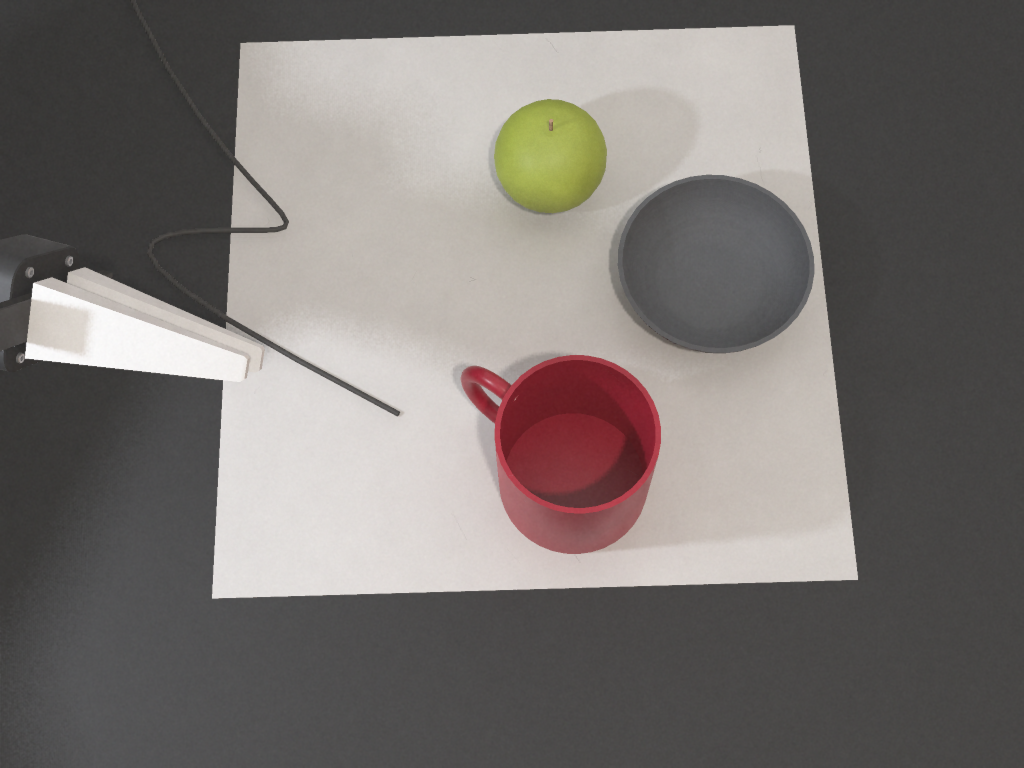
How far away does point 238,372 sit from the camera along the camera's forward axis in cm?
59.5

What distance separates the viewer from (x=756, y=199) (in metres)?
0.855

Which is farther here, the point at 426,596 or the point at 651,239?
the point at 651,239

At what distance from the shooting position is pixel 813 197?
34.79 inches

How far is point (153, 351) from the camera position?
59.6cm

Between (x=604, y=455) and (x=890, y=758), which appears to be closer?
(x=890, y=758)

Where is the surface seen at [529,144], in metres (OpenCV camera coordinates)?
(0.011, -0.147, 0.828)

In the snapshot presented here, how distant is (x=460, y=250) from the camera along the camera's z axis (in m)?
0.875

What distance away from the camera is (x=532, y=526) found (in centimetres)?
77.3

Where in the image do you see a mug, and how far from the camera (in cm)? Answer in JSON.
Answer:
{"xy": [571, 449], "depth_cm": 82.3}

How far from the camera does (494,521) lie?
81.2cm

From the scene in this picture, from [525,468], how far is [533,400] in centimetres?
5.3

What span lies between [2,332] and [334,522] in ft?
0.922

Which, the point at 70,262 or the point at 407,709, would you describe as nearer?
the point at 70,262

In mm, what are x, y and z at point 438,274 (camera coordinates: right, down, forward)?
(-47, -70, 869)

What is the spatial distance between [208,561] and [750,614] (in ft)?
1.058

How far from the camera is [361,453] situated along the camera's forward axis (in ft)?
2.718

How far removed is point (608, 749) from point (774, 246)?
32.8 cm
